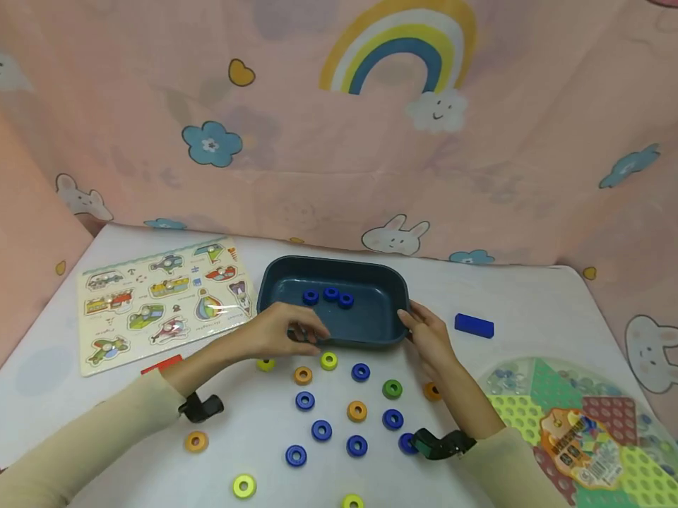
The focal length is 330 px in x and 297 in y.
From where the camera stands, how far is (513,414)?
20.42 inches

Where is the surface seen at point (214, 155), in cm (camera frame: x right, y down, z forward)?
(-18.7, -16.4, 48.3)

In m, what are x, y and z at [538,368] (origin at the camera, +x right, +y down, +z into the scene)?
(0.316, 0.204, 0.575)

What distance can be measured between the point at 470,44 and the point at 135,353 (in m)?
0.661

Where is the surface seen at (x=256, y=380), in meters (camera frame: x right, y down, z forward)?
(-0.128, 0.219, 0.508)

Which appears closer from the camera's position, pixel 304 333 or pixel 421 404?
pixel 304 333

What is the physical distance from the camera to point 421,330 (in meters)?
0.491

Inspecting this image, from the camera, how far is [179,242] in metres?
0.663

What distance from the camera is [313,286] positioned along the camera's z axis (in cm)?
61.5

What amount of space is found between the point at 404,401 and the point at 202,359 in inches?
12.57

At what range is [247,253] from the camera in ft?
2.181

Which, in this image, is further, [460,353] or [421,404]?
[460,353]

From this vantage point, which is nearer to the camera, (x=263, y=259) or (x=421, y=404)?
(x=421, y=404)

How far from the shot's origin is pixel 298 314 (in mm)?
420

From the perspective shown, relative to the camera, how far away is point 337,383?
0.524m

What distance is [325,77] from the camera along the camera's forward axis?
40.3 centimetres

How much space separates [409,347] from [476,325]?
0.443 ft

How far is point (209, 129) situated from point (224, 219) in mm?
216

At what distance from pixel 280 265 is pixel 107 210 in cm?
38.3

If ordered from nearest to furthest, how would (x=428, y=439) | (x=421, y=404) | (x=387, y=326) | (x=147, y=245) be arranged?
1. (x=428, y=439)
2. (x=421, y=404)
3. (x=387, y=326)
4. (x=147, y=245)

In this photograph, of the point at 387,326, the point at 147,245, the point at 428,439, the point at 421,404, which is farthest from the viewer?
the point at 147,245

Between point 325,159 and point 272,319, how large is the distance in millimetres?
268

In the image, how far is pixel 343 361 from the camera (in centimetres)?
54.4
